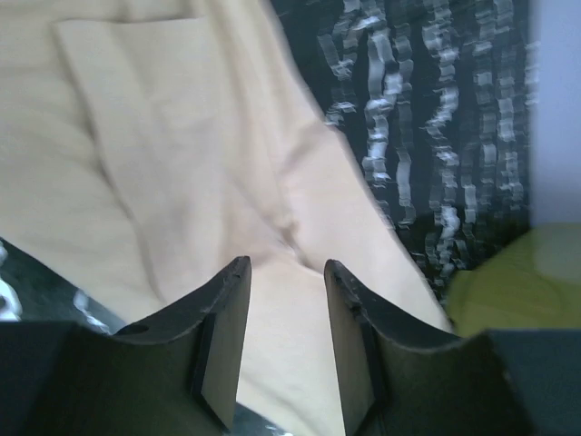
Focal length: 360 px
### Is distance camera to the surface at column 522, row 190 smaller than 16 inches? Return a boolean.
False

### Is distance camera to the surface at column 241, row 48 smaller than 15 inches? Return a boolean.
True

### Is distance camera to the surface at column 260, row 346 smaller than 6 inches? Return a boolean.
False

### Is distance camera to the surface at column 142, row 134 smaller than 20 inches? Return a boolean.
True

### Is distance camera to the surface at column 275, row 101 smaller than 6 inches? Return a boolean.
False

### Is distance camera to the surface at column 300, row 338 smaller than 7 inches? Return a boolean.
False

